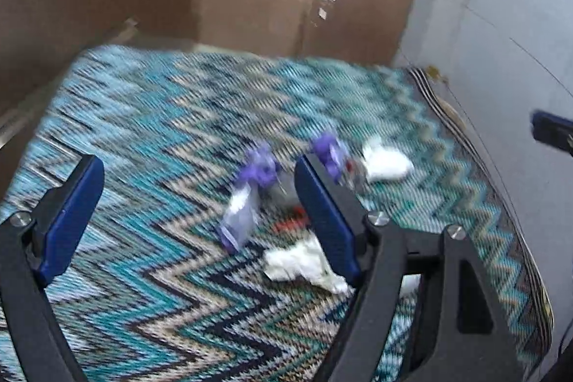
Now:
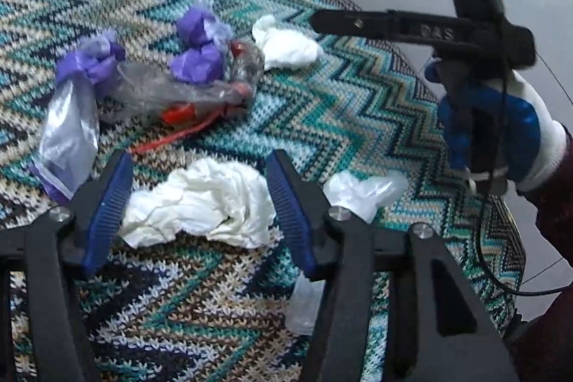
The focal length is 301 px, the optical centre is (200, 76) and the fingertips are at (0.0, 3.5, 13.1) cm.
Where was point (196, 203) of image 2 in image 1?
[310, 260]
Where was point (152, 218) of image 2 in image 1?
[285, 264]
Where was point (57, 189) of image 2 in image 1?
[232, 244]
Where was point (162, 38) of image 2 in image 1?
[301, 153]
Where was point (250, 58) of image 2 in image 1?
[358, 173]
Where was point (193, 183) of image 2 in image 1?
[310, 250]
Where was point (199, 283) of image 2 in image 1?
[299, 308]
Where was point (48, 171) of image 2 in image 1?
[228, 233]
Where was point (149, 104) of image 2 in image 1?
[289, 199]
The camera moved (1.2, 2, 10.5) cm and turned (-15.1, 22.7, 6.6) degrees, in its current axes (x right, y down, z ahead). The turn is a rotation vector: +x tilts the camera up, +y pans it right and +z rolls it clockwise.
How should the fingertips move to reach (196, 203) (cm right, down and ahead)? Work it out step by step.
In image 1: (310, 260)
Lens distortion: too large to triangulate
Estimated depth: about 12.3 cm
Right of the camera: about -0.1 cm
Down from the camera: about 5.5 cm
From the fingertips = (right, down, depth) - fingertips = (-0.1, 5.5, 12.3) - (0.0, 3.5, 13.1) = (-0.1, 2.0, -0.8) cm
If I closed now, would that point be between the fingertips? maybe
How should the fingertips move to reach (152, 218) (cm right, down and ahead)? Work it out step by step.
In image 1: (285, 264)
Lens distortion: too large to triangulate
Estimated depth: about 11.1 cm
Right of the camera: about -1.9 cm
Down from the camera: about 5.7 cm
From the fingertips = (right, down, depth) - fingertips = (-1.9, 5.7, 11.1) - (0.0, 3.5, 13.1) = (-1.9, 2.2, -2.0) cm
If I closed now, would that point be between the fingertips? maybe
